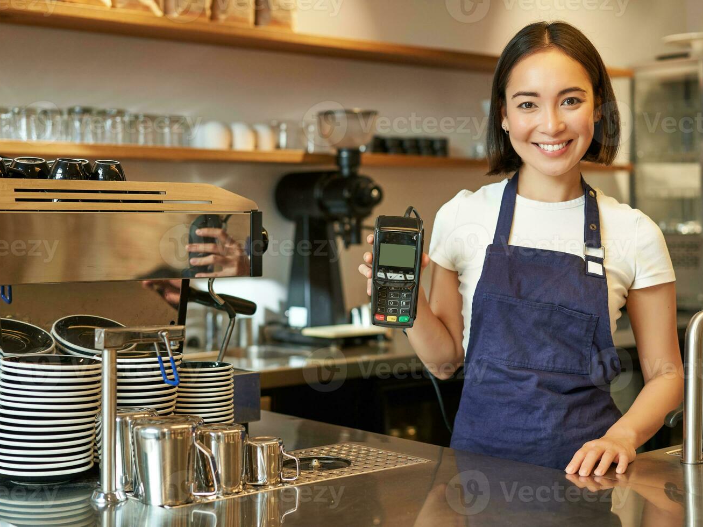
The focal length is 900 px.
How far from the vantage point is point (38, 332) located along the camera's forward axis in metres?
1.50

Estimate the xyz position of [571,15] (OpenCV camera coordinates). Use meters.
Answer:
(1.08, -1.22, 4.42)

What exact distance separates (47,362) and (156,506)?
0.33m

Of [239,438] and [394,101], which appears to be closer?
[239,438]

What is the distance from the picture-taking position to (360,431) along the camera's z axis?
1.76 meters

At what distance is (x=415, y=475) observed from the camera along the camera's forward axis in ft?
4.58

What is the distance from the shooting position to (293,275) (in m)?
3.34

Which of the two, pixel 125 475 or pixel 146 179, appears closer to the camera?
pixel 125 475

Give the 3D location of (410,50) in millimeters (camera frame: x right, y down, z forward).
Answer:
(226, -813, 3435)

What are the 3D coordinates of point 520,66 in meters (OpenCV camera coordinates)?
(0.32, -0.38, 1.72)

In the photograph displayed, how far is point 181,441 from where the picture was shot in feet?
3.99

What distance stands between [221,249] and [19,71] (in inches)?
63.8

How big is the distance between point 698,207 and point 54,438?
3644mm

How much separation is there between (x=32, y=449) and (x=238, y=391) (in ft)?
1.36

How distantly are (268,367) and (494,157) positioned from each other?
1220 mm

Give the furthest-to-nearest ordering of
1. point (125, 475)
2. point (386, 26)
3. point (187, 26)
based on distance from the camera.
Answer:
point (386, 26) → point (187, 26) → point (125, 475)

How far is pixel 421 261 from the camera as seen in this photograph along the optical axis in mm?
1473

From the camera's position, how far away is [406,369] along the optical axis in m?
3.03

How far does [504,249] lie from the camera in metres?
1.77

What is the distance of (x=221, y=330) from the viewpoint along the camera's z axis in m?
3.28

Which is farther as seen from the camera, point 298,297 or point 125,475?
point 298,297

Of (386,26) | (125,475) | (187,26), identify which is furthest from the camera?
(386,26)

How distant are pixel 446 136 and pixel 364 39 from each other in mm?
588
